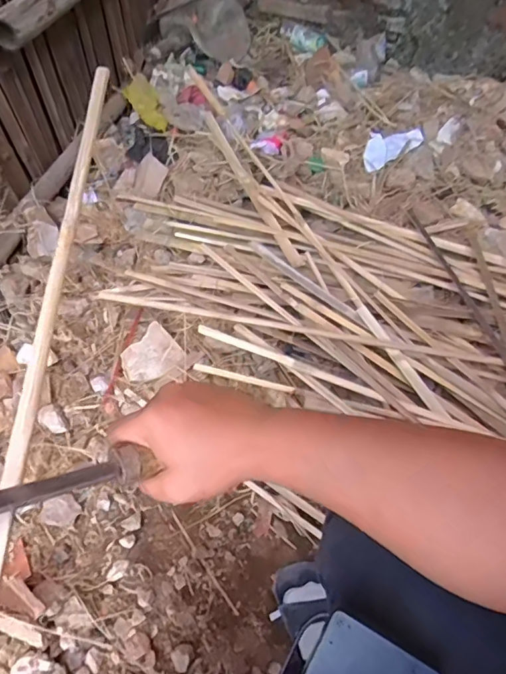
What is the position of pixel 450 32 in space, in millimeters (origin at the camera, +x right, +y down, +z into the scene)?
(560, -864, 1365)

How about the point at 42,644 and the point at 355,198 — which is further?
the point at 355,198

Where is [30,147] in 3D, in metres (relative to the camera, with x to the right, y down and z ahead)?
(-0.474, -0.404, 1.026)

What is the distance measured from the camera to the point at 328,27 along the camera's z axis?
55.82 inches

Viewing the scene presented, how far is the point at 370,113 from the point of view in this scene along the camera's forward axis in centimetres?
127.1

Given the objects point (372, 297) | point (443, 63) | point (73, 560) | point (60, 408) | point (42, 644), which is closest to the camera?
point (42, 644)

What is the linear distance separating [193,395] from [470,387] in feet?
1.973

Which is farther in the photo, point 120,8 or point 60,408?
point 120,8

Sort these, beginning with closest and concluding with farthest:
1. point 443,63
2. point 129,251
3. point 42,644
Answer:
point 42,644 → point 129,251 → point 443,63

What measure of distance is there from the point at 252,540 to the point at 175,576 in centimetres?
12.6

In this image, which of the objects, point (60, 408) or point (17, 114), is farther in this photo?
point (17, 114)

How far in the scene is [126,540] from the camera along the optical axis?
28.99 inches

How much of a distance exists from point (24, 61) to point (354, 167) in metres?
0.745

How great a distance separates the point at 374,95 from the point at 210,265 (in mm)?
744

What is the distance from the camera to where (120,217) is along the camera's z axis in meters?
1.074

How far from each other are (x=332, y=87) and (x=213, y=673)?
53.50 inches

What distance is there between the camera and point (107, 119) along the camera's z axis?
3.982ft

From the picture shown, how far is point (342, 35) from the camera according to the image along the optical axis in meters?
1.422

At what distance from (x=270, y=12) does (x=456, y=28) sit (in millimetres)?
538

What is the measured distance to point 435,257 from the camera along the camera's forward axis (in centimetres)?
94.8

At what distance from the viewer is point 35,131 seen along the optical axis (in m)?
1.030

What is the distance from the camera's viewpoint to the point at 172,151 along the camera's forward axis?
117.5cm

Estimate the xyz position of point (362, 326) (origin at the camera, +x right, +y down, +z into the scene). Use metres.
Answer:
(0.196, -0.020, 0.862)
